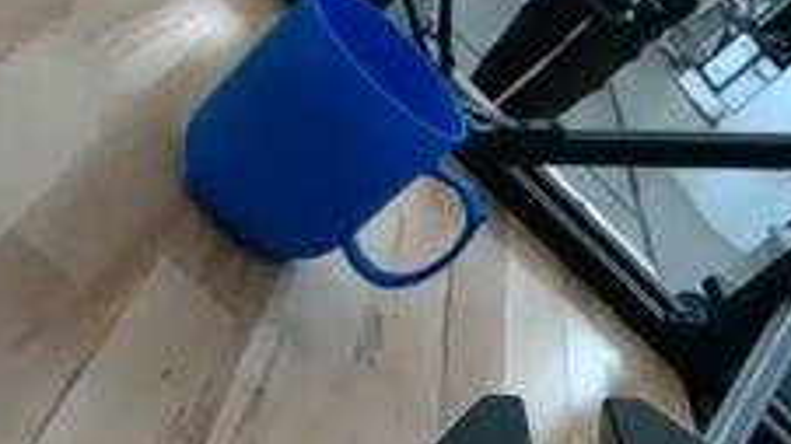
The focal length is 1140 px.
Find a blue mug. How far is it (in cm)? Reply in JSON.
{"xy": [323, 124], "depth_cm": 44.0}
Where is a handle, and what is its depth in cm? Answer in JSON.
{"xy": [372, 270], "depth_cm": 49.7}
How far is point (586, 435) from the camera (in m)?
0.63
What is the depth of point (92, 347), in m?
0.36
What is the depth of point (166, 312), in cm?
40.1
